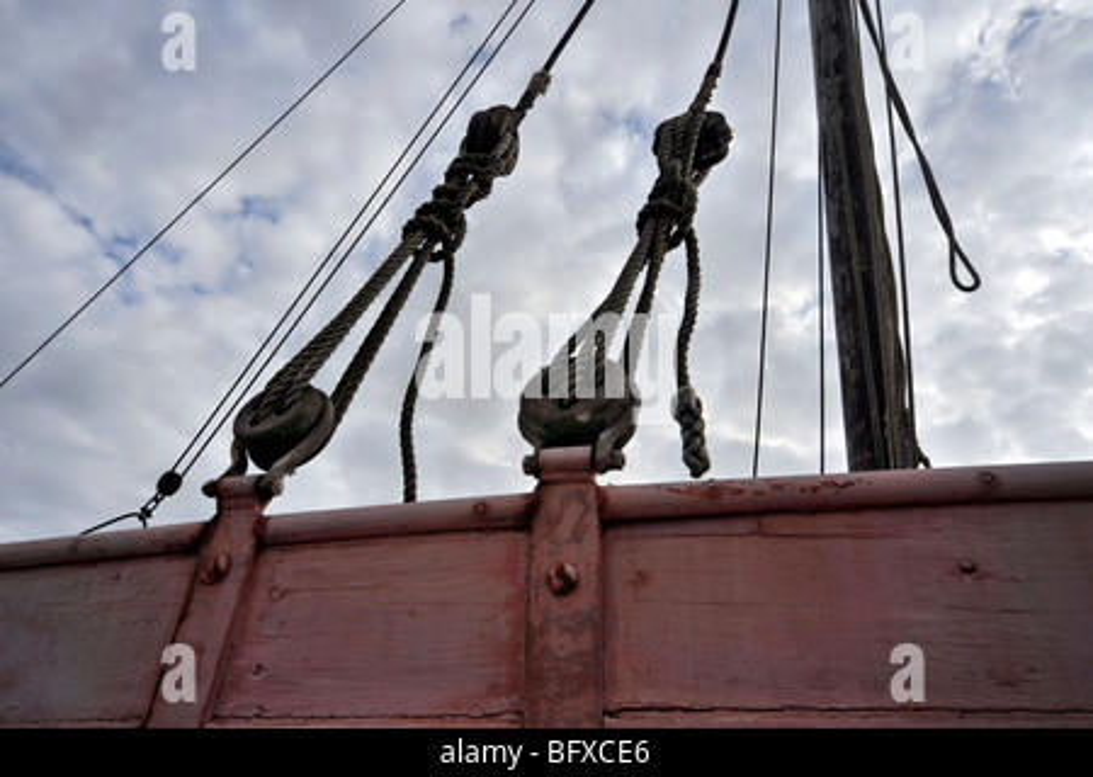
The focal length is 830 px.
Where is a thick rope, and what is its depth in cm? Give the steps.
Location: (647, 256)
Edges: (691, 469), (700, 95)
Size in pixels = √((700 − 691)² + (469 − 95)²) = 374 px
Actual size ≈ 77.9 cm
Distance = focal length × actual size ÷ size in pixels = 830 × 77.9 ÷ 374 = 172.9 cm
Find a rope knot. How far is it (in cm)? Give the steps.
Location: (691, 430)
Edges: (683, 387), (700, 477)
Size in pixels = √((700 − 683)² + (477 − 387)²) = 92 px
Actual size ≈ 15.8 cm
Distance = focal length × actual size ÷ size in pixels = 830 × 15.8 ÷ 92 = 142.5 cm
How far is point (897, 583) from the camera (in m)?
1.084
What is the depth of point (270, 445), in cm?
145.1
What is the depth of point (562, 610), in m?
1.122
